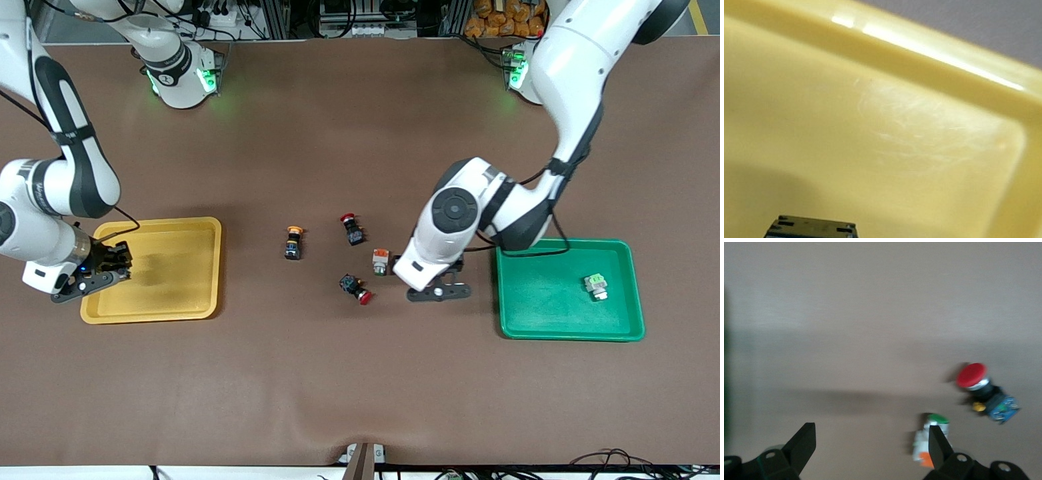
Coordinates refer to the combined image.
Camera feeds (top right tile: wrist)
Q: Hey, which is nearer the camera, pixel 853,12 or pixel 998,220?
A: pixel 853,12
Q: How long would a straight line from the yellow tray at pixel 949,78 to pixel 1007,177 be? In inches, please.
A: 2.6
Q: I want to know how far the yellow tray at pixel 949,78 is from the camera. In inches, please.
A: 8.0
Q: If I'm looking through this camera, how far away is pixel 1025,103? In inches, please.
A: 8.0
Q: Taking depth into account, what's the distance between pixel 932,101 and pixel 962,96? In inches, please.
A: 0.6
